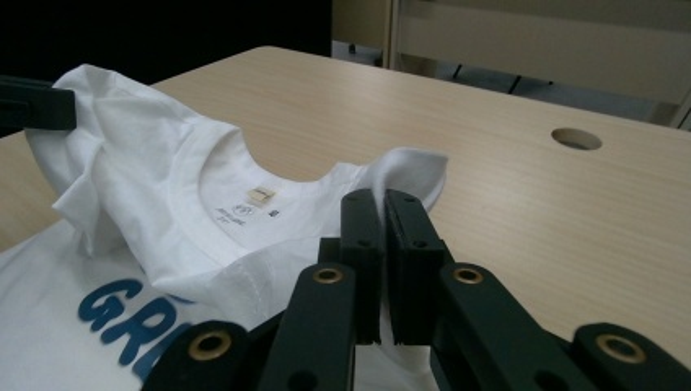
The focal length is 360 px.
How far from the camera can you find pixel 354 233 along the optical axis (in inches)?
3.40

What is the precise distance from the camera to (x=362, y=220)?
0.306 ft

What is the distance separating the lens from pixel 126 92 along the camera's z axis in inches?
8.95

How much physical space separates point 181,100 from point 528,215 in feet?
1.452

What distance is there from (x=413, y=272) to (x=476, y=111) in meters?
0.419

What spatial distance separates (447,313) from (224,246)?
0.168 meters

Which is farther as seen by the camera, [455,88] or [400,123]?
[455,88]

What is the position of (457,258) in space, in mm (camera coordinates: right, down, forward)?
(81, 46, 255)

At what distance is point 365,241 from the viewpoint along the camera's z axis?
0.083 metres

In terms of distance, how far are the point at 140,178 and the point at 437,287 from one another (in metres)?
0.199

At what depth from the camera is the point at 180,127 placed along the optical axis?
0.779 ft

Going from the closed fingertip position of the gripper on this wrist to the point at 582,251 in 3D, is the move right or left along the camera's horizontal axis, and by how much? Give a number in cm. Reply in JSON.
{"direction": "right", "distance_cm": 16.7}

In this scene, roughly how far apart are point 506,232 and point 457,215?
0.128 feet

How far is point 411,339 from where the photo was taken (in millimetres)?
84

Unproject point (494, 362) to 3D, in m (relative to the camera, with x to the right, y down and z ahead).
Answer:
(0.022, 0.025, 0.052)

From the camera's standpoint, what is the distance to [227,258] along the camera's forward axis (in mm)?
207

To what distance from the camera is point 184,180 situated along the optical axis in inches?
8.81

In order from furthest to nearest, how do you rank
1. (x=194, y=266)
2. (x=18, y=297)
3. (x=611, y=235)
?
1. (x=611, y=235)
2. (x=18, y=297)
3. (x=194, y=266)

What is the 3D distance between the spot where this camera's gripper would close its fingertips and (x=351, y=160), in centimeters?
24.9

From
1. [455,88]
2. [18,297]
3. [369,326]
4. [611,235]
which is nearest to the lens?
[369,326]

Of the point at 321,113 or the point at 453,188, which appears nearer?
the point at 453,188

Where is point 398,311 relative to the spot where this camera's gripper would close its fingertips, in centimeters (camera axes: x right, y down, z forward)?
(0.4, 2.1, -2.9)

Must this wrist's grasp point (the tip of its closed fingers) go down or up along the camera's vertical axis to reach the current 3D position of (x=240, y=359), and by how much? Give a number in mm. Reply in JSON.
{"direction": "down", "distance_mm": 19}

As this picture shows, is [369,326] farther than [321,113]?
No

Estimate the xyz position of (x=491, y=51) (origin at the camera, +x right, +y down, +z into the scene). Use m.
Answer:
(0.579, -0.569, 1.394)

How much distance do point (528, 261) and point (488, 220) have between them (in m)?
0.046

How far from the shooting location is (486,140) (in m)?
0.390
